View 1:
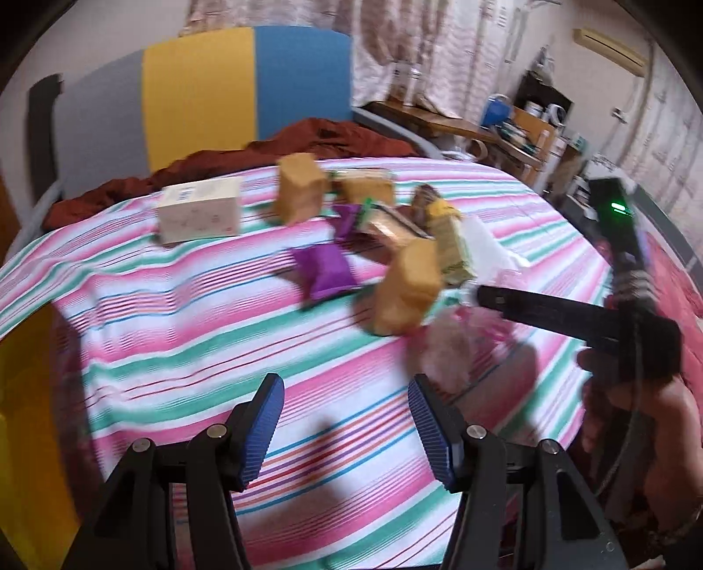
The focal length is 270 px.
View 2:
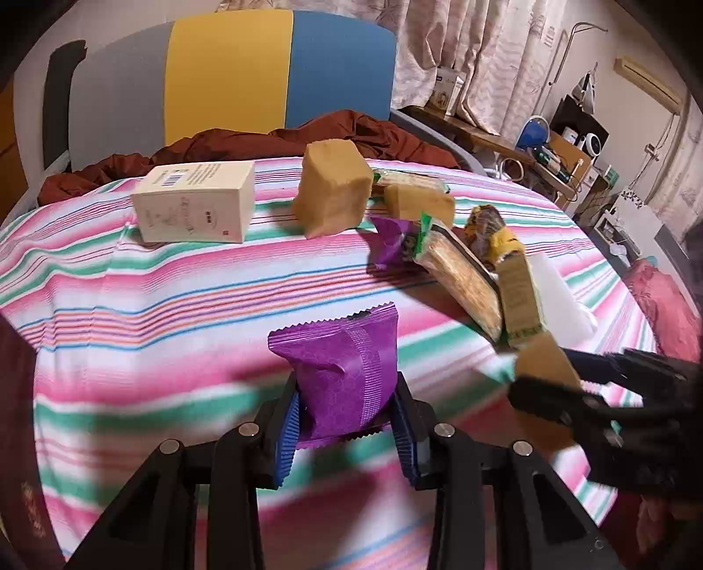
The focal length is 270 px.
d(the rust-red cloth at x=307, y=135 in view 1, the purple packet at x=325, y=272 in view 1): 48 centimetres
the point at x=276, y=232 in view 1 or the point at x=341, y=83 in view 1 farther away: the point at x=341, y=83 in view 1
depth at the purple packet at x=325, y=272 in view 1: 21 centimetres
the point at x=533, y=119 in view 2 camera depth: 115 centimetres
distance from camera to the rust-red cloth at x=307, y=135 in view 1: 52 centimetres
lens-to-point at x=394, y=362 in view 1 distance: 21 centimetres
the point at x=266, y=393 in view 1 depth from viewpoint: 10 centimetres
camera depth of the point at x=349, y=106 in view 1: 83 centimetres
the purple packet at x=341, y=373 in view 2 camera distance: 9 centimetres
